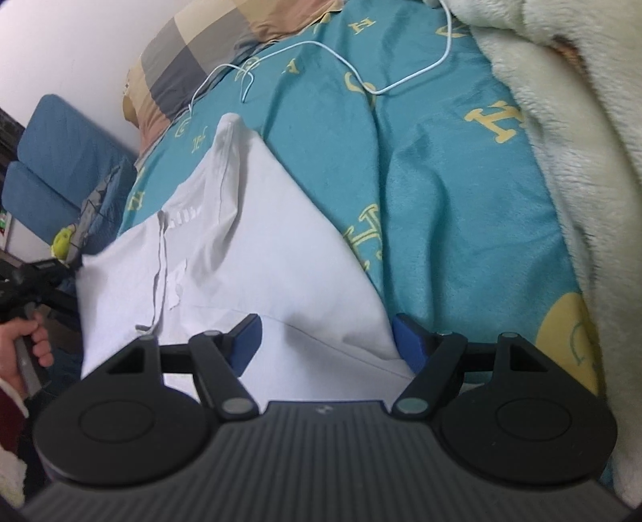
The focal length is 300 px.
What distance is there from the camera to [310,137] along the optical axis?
296 millimetres

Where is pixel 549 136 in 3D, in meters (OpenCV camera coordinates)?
(0.108, -0.055, 0.107)

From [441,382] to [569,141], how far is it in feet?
0.36

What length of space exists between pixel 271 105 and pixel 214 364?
0.38 meters

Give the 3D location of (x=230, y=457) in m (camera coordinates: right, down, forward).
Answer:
(-0.017, 0.036, 0.041)

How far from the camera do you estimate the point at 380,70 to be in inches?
11.78

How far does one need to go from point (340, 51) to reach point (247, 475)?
472 mm

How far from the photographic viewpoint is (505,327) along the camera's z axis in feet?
0.44

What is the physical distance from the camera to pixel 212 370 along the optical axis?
0.228 feet

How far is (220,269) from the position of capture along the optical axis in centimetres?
24.3

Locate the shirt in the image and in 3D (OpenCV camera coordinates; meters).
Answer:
[257,257], at (-0.053, 0.006, 0.227)

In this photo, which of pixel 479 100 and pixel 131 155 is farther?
pixel 131 155

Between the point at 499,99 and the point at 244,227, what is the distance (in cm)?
24.6

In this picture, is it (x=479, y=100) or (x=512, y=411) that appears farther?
(x=479, y=100)

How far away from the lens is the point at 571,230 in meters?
0.12

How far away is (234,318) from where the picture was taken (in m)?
0.21

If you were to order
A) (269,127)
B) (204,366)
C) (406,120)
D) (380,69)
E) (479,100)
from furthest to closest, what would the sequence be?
(269,127) > (380,69) > (406,120) > (479,100) > (204,366)

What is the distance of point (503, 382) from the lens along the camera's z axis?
0.06m
